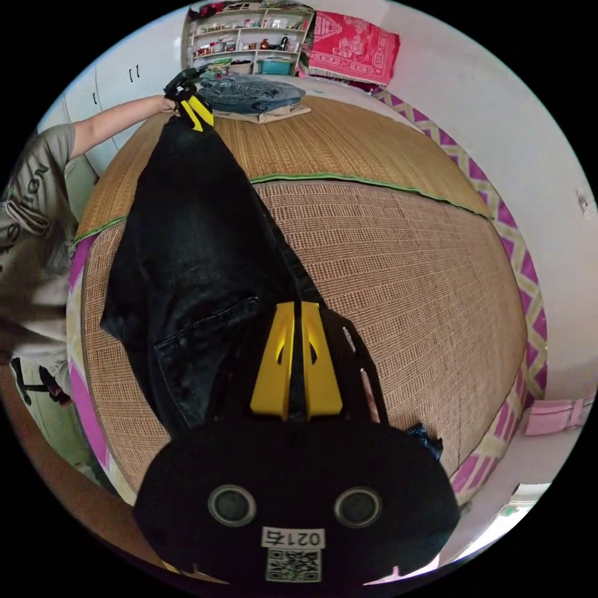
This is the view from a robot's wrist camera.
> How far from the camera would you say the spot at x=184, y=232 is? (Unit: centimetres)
25.2 cm
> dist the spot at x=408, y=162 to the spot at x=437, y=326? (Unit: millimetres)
658 mm
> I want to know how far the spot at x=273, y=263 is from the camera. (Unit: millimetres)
265 mm
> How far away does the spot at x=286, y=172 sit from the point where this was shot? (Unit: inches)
13.1 in
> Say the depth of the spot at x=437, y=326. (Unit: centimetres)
33.1 cm
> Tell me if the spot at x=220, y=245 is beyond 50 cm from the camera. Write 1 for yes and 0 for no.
0
